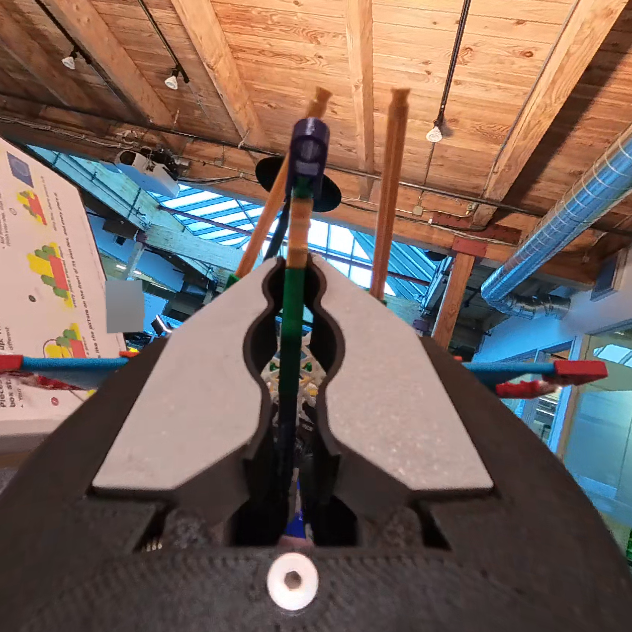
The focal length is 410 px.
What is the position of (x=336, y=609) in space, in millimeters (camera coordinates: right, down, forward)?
(2, 34, 48)

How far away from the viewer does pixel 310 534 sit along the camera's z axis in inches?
7.63

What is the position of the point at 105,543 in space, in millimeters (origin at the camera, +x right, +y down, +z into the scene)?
(-30, 31, 57)

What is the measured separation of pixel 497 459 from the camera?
7.0 centimetres

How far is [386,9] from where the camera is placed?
100.71 inches

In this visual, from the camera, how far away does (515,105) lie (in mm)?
2987

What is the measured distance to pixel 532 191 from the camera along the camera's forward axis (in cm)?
388.4

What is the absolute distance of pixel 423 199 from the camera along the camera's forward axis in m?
4.522

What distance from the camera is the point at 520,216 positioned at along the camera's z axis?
4.204 m

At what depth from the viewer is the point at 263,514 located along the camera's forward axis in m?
0.127

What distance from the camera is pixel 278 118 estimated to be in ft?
13.351

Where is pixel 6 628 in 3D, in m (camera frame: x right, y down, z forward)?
(-0.037, 0.037, 0.048)
